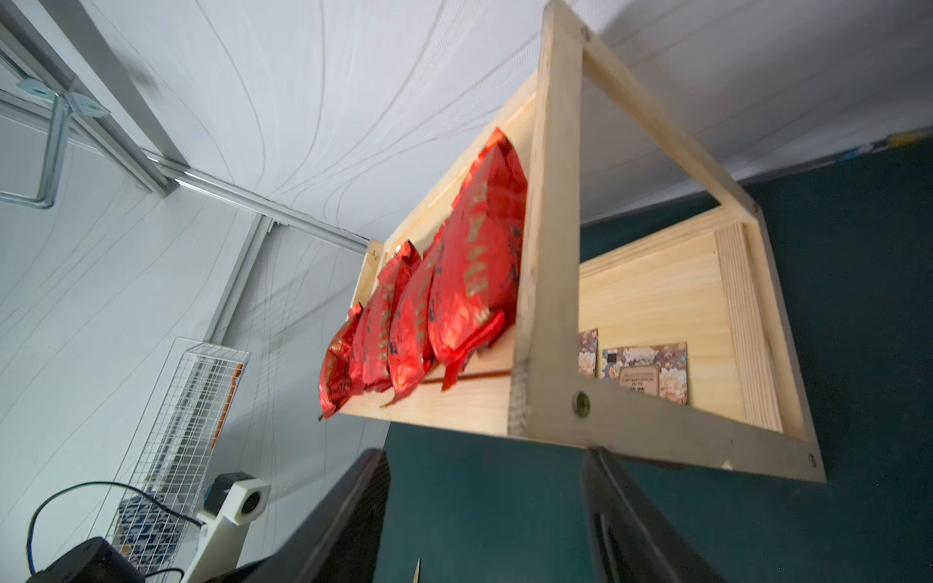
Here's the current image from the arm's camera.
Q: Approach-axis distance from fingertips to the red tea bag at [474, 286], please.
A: around 4.3 cm
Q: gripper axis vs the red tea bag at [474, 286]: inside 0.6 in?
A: no
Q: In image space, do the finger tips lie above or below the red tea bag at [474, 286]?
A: below
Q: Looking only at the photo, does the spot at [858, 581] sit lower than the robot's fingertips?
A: yes
